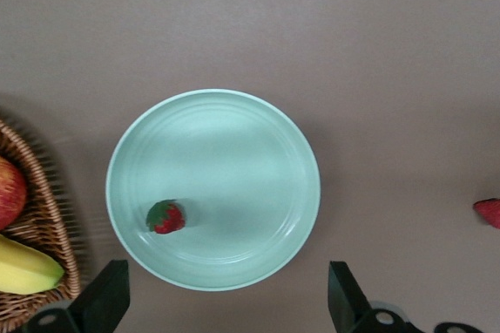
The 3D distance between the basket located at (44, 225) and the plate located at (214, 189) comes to 16.3 cm.
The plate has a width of 19.8 cm.
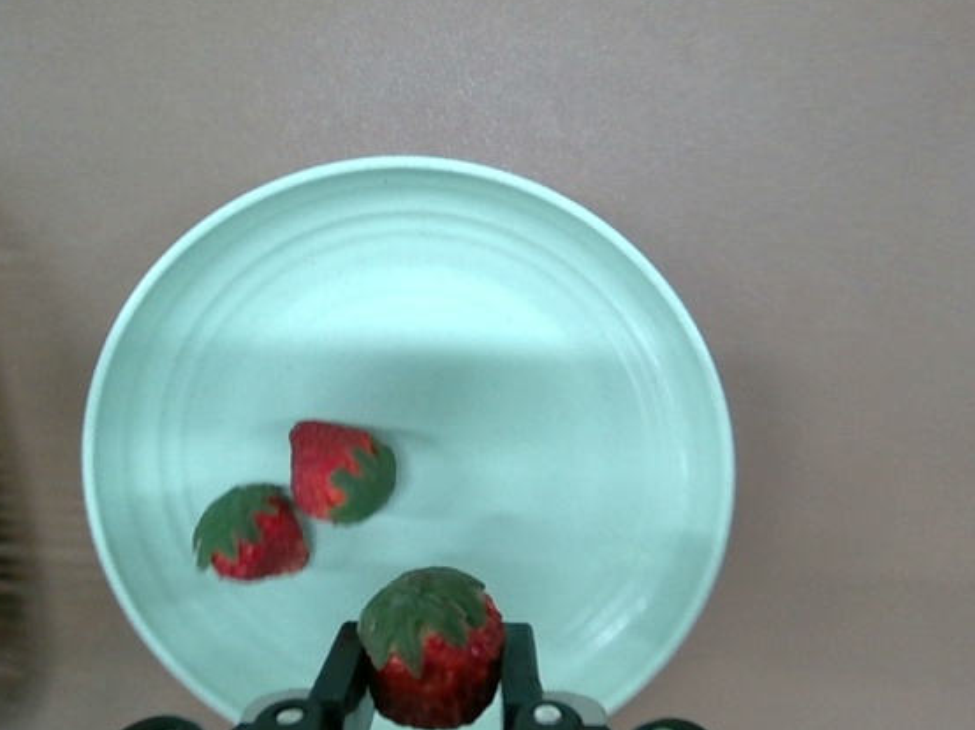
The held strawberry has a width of 2.9 cm.
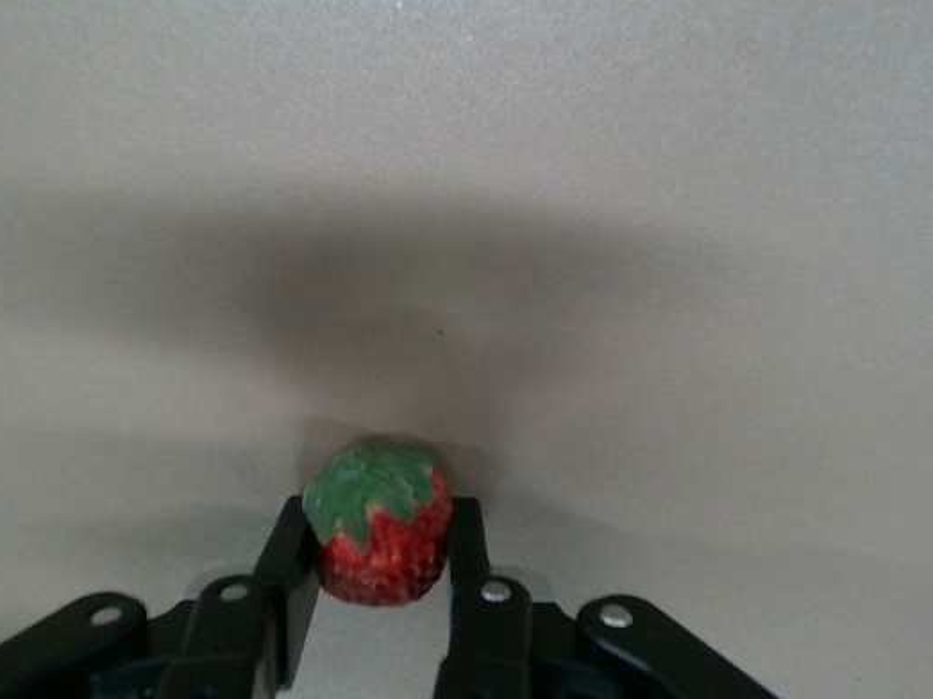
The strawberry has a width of 2.9 cm.
